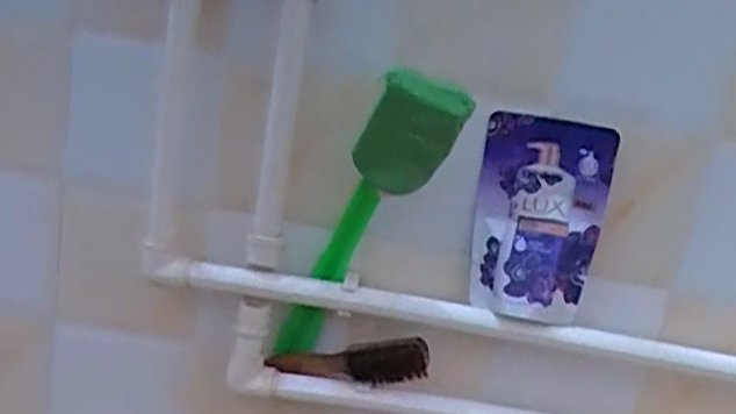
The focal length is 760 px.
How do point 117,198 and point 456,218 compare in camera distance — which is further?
point 456,218

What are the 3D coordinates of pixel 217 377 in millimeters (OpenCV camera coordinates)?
(-140, 159, 712)

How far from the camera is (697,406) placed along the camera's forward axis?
709mm

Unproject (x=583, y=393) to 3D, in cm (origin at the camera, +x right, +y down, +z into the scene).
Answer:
(20.1, 17.4, 71.2)

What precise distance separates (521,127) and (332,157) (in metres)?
0.188

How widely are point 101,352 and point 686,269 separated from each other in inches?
21.55

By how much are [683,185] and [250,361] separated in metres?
0.424

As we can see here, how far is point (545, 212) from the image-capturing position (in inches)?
27.52

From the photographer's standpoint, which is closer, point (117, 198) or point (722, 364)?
point (117, 198)

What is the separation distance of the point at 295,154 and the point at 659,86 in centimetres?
32.3

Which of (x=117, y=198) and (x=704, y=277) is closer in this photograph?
(x=117, y=198)

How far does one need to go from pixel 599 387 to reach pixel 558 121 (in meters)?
0.249

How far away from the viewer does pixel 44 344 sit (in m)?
0.703

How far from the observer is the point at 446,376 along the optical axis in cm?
70.8

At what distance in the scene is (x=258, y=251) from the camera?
0.675m

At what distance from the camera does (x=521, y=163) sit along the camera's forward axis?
0.699 meters

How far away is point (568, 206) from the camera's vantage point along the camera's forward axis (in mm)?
692

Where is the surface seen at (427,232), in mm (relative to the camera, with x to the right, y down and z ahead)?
(55, 23, 699)

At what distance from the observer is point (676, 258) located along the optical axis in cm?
70.6

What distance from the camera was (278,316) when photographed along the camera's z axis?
69.3 cm

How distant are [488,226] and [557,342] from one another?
12.2cm
